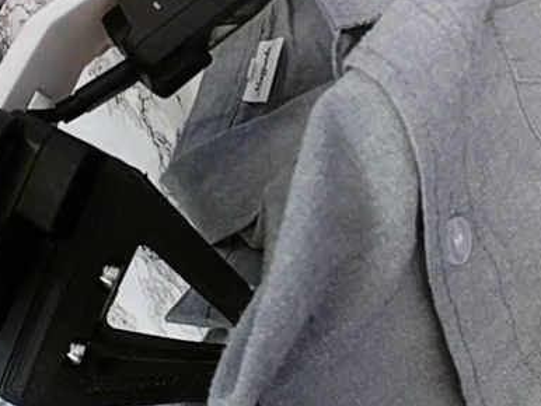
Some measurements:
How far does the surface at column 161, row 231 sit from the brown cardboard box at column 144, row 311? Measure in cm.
No brown cardboard box in this image.
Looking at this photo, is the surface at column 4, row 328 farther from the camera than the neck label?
No.
